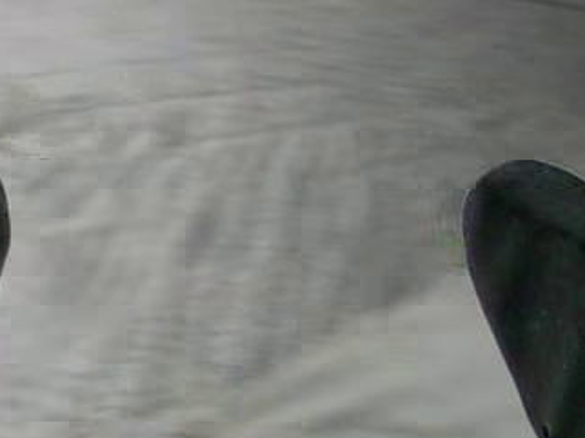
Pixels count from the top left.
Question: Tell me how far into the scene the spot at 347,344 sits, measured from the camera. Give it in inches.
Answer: Around 16.2 inches

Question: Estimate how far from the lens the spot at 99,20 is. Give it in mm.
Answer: Around 966 millimetres

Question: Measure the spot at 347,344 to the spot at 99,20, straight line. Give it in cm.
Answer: Around 70.9 centimetres

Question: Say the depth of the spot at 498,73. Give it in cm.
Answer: Around 107.8 centimetres

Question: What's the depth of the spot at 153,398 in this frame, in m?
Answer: Around 0.479 metres

